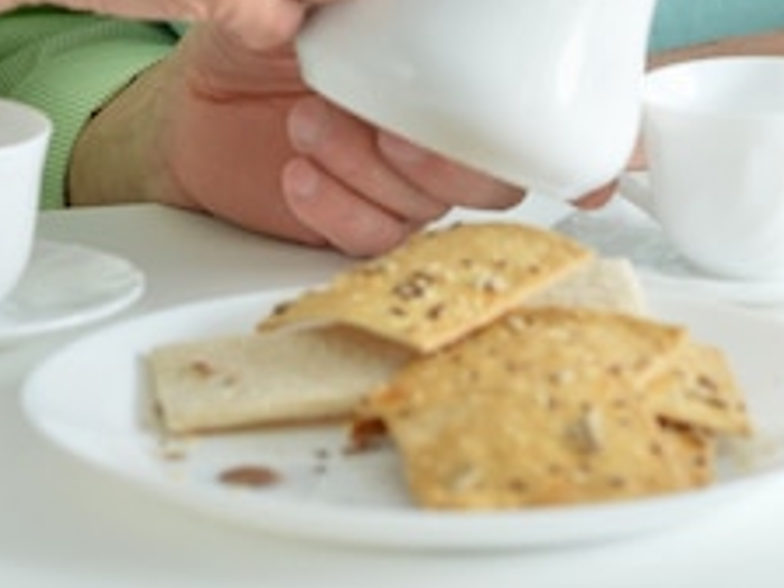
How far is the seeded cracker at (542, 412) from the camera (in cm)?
196.5
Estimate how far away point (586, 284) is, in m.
2.092
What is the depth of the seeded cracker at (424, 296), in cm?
204.6
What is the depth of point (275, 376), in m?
2.041
